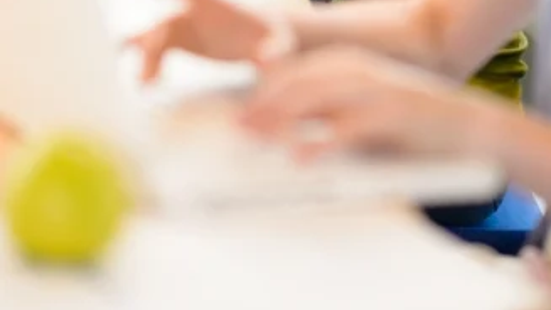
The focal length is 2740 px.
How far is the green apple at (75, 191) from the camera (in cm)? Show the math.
Endpoints: (67, 133), (67, 266)
Actual size ≈ 10.2 cm
Size in the image = 266 - 133 = 133 px
Depth = focal length × actual size / size in the image = 2740 × 10.2 / 133 = 210.1 cm
